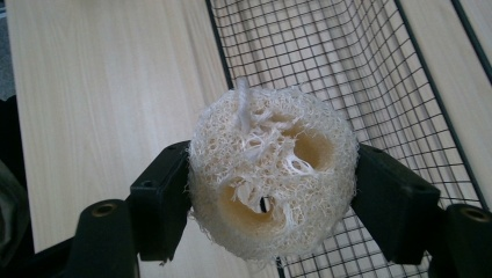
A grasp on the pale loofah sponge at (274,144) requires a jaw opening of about 5.0 cm.
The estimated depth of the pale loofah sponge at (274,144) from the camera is 7.1 cm.
